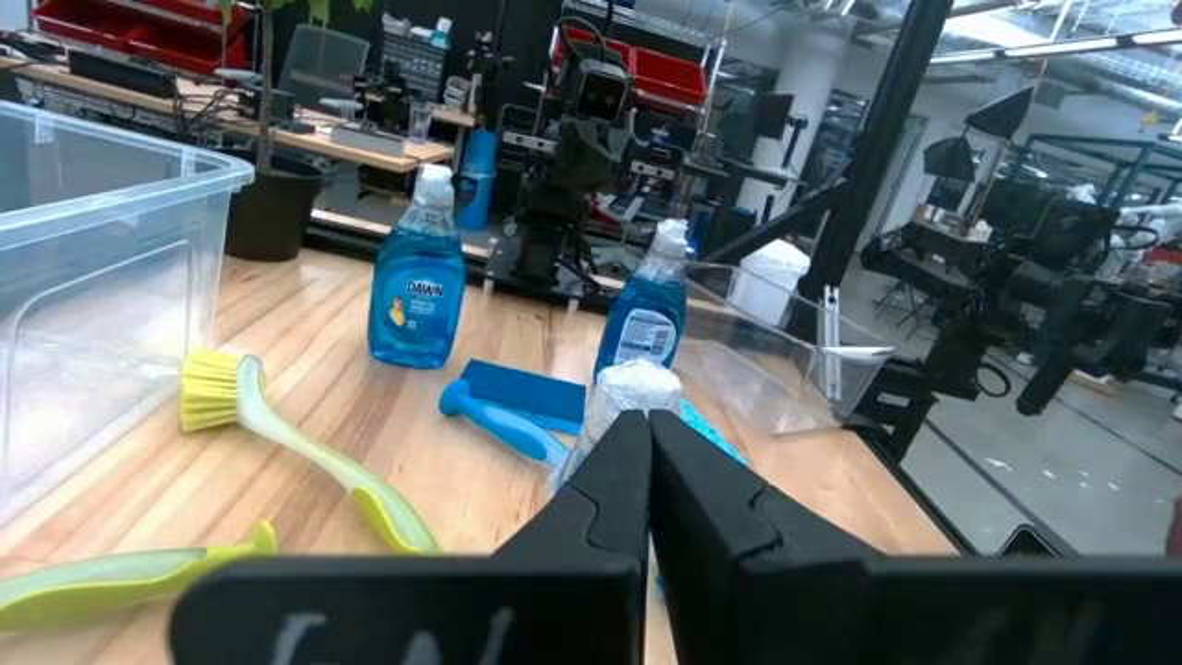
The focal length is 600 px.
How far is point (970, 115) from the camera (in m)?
4.826
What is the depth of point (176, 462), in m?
0.332
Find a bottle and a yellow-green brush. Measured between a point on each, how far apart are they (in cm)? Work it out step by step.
Bottle: at (416, 296), depth ≈ 48.6 cm
Yellow-green brush: at (224, 398), depth ≈ 36.0 cm
Difference across the image ≈ 10.6 cm
Depth difference = 48.6 - 36.0 = 12.6 cm
Distance = sqrt(difference across the image^2 + depth difference^2) = sqrt(10.6^2 + 12.6^2) = 16.5 cm
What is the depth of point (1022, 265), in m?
0.771
